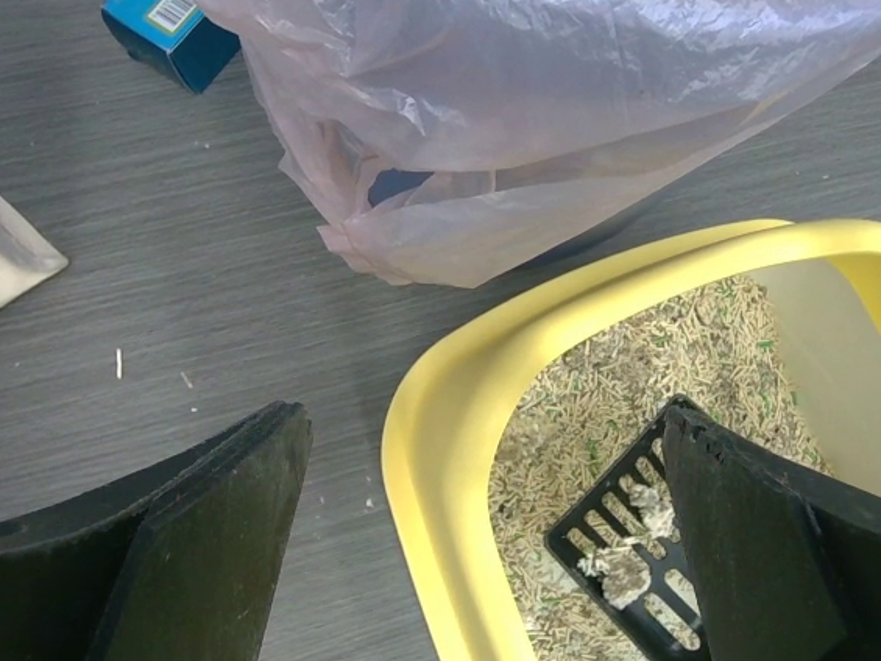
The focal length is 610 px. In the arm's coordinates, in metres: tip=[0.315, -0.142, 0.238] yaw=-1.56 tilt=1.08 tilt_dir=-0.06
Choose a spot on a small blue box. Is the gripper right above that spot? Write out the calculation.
Small blue box: pixel (148, 14)
Going straight down, the gripper lands at: (460, 436)
Gap right in the picture ≈ -0.170 m
Gap up in the picture ≈ 0.238 m
Picture right, in the arm's axes = (cos(yaw), sin(yaw)) = (cos(-1.56), sin(-1.56)) = (0.011, -1.000)
Picture up, in the arm's axes = (-sin(yaw), cos(yaw)) = (1.000, 0.011)
Move = gap right × picture right + gap up × picture up = -0.170 × (0.011, -1.000) + 0.238 × (1.000, 0.011) = (0.236, 0.173) m
Target = tip + move = (0.315, -0.142) + (0.236, 0.173) = (0.551, 0.031) m
Distance to move = √(0.236² + 0.173²) = 0.293 m
Lined up (within 0.02 m)? 0.293 ≥ 0.02, so no
